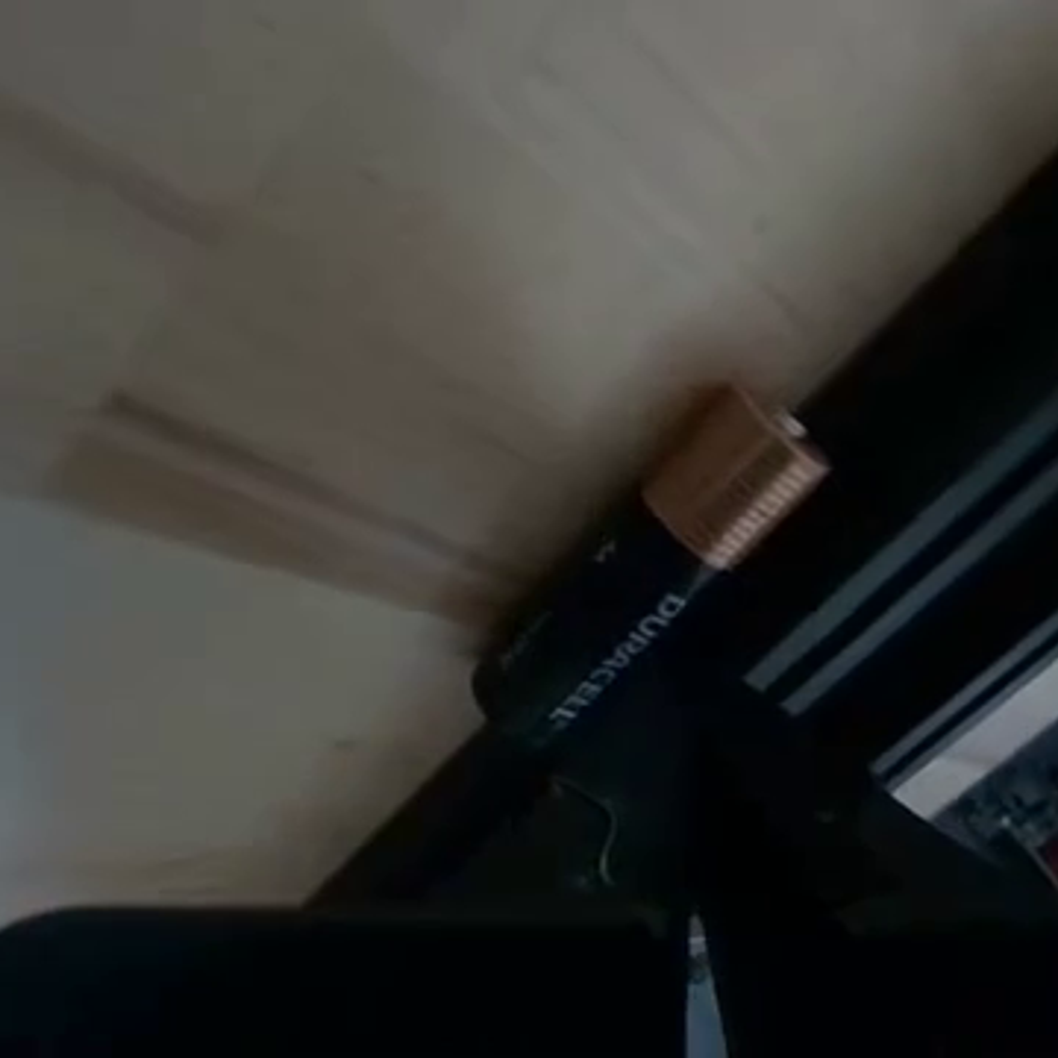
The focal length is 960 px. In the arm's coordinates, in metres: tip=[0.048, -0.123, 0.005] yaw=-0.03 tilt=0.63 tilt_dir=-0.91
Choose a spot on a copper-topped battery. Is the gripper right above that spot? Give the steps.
Copper-topped battery: at (653, 601)
Spot straight below the gripper: (607, 583)
Gap right in the picture ~ 0.001 m
Gap up in the picture ~ 0.008 m
Picture right, in the arm's axes = (cos(yaw), sin(yaw)) = (cos(-0.03), sin(-0.03)) = (1.000, -0.030)
Picture up, in the arm's axes = (-sin(yaw), cos(yaw)) = (0.030, 1.000)
Move = gap right * picture right + gap up * picture up = 0.001 * (1.000, -0.030) + 0.008 * (0.030, 1.000) = (0.001, 0.008) m
Goal = tip + move = (0.048, -0.123) + (0.001, 0.008) = (0.049, -0.115) m
Distance to move = sqrt(0.001**2 + 0.008**2) = 0.008 m
Lined up (within 0.02 m)? 0.008 < 0.02, so yes
